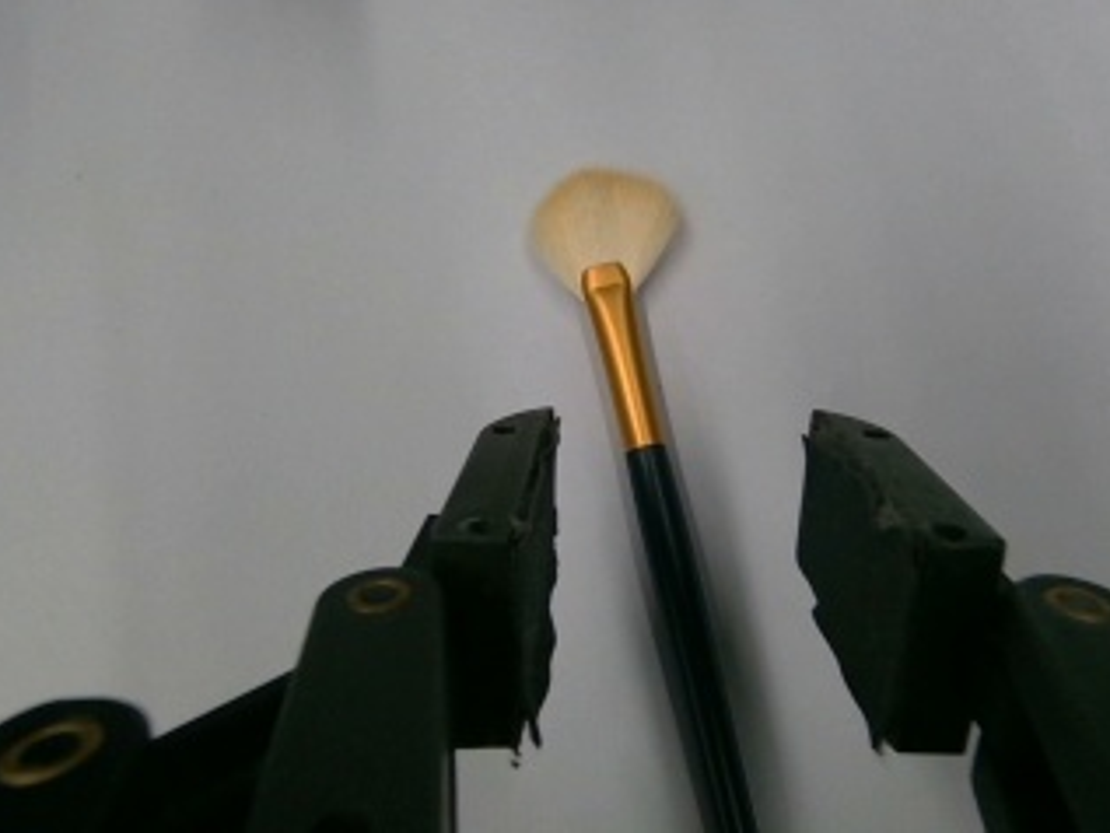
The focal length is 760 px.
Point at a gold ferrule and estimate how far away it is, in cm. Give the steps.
Location: (604, 281)
Opposite edges: (601, 268), (649, 443)
Size in pixels = √((649 − 601)² + (443 − 268)²) = 181 px
Physical size ≈ 3.3 cm
Distance from the camera = focal length × physical size / size in pixels = 760 × 3.3 / 181 = 13.9 cm
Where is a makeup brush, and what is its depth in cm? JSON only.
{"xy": [607, 211], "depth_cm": 14.1}
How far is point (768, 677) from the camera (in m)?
0.126
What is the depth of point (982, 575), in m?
0.069
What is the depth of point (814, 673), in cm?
12.6
